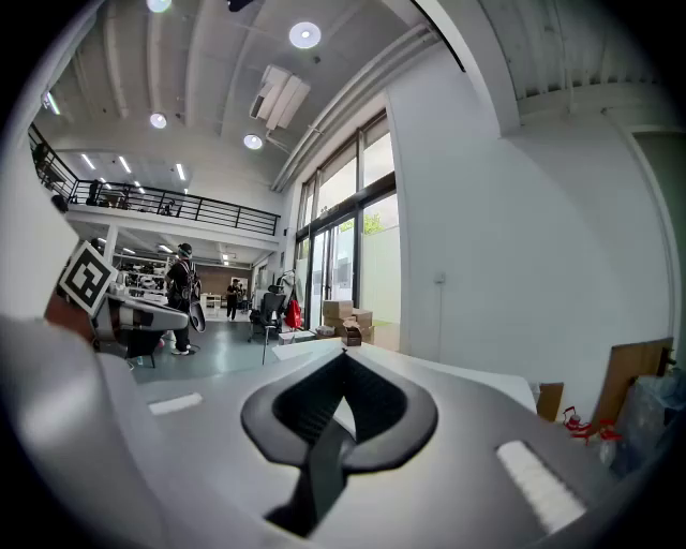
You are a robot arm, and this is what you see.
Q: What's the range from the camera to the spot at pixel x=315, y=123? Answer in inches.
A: 111.6
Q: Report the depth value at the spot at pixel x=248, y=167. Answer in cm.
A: 445.0
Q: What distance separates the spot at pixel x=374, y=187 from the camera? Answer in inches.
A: 88.0
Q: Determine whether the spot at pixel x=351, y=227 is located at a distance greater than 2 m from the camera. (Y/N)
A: Y
